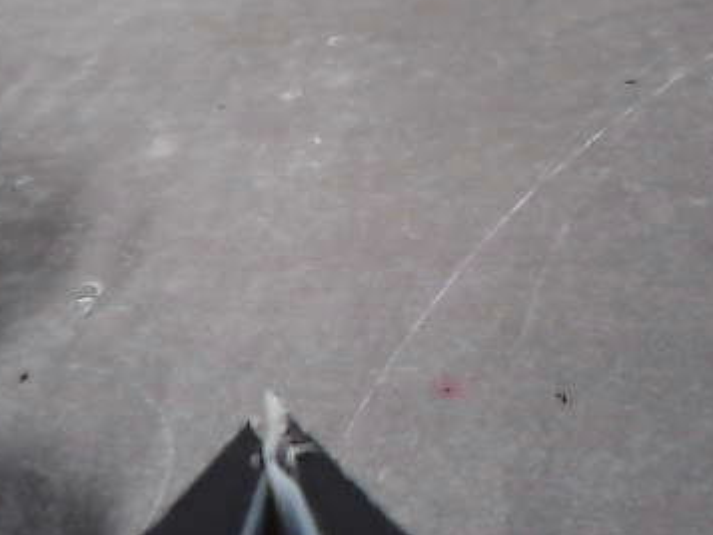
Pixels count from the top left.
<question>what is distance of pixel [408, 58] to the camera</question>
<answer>That's 558 mm.</answer>
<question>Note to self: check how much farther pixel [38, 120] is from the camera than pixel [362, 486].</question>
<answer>Looks like 251 mm.</answer>
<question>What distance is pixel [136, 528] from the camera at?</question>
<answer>I'd estimate 273 mm.</answer>
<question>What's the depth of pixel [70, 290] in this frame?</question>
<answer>Pixel [70, 290] sits about 382 mm away.</answer>
